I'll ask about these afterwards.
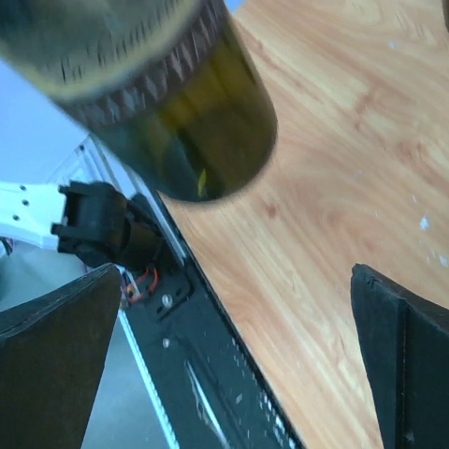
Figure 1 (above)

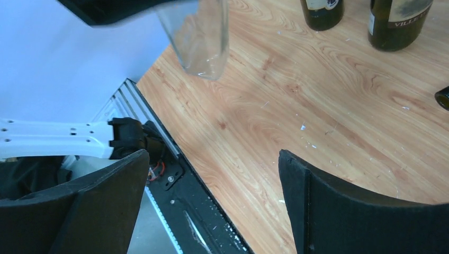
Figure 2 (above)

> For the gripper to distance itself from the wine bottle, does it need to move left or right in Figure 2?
left
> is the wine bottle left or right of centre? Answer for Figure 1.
left
